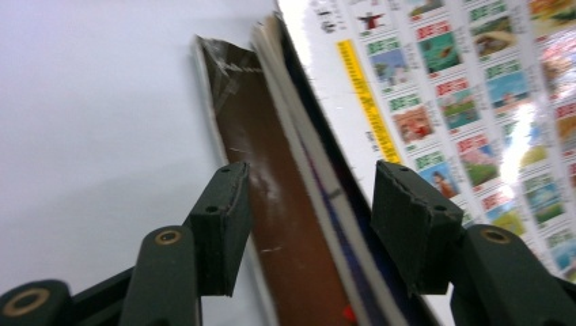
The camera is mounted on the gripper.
Question: Report the depth value at pixel <167, 184>. Answer in a sentence.
Answer: The depth of pixel <167, 184> is 152 mm.

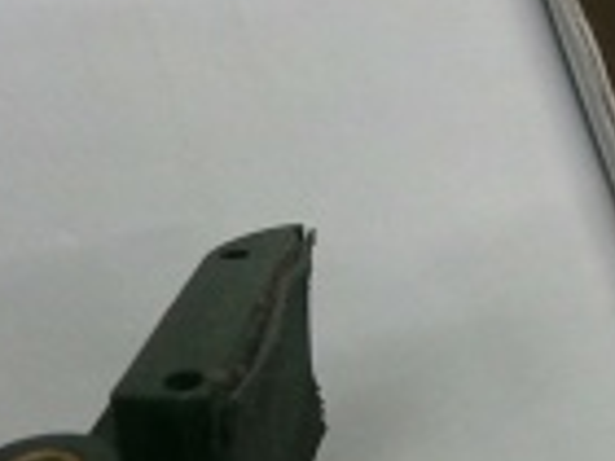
Question: Report the depth value at pixel <116, 349>. Answer in a sentence.
Answer: The depth of pixel <116, 349> is 130 mm.

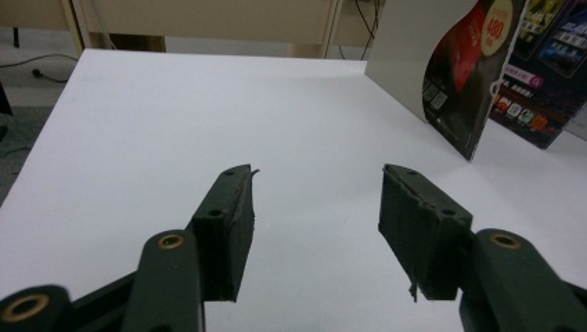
Question: Report the depth value at pixel <489, 220>. Answer in a sentence.
Answer: The depth of pixel <489, 220> is 228 mm.

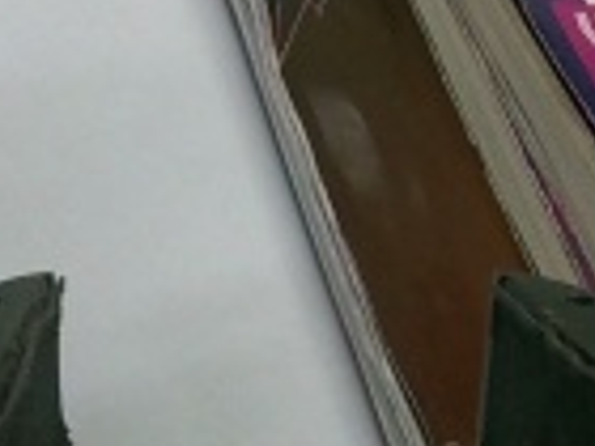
Question: Report the depth value at pixel <465, 388>. Answer in a sentence.
Answer: The depth of pixel <465, 388> is 167 mm.

